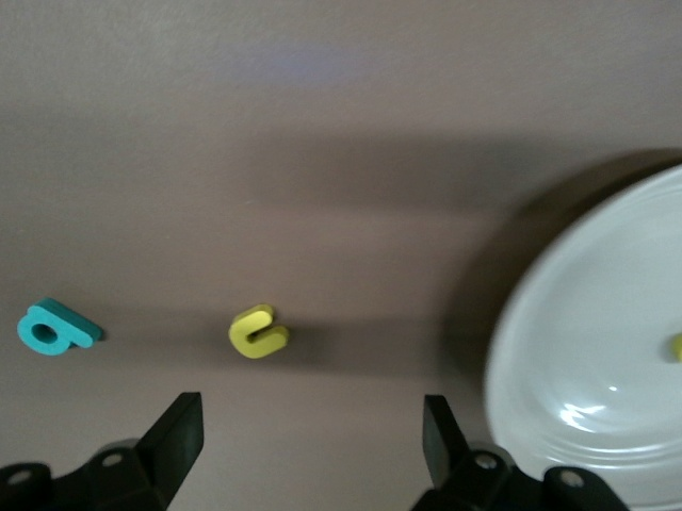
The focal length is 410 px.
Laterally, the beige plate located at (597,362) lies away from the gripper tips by 0.144 metres to the right.
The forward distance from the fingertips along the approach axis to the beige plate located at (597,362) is 0.049 metres.
